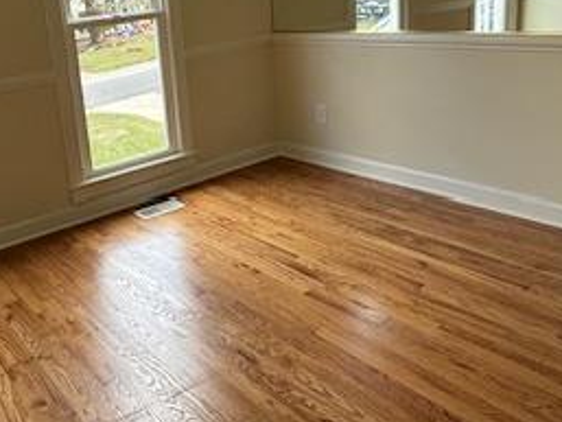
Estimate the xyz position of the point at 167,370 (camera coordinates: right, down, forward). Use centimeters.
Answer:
(-42, 55, 205)

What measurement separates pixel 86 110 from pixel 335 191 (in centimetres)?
160

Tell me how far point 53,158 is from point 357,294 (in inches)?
68.7

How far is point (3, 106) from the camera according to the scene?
2.67m

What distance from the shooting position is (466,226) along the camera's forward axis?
3130 mm

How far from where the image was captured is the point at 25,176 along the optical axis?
2.87m

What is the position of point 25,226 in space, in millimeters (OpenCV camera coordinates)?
(-1428, 91, 2936)

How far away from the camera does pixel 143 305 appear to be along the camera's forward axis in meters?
2.42

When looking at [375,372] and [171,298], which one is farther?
[171,298]

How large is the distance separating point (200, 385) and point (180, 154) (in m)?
1.91

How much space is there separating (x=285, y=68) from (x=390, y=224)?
57.1 inches

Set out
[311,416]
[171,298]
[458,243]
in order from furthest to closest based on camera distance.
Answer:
[458,243] → [171,298] → [311,416]

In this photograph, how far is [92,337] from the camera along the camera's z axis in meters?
2.20

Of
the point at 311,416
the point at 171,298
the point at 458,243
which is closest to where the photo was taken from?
the point at 311,416

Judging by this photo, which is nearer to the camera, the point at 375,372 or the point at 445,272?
the point at 375,372

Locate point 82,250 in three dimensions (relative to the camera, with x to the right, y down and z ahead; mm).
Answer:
(-1063, 206, 2871)

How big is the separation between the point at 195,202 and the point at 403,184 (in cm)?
128

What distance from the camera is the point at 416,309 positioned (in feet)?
7.98

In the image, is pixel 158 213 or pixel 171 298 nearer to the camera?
pixel 171 298

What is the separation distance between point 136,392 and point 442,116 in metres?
2.28

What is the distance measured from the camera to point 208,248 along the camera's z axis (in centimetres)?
289

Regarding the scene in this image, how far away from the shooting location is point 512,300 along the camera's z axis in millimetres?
2500

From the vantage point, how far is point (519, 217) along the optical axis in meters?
3.23
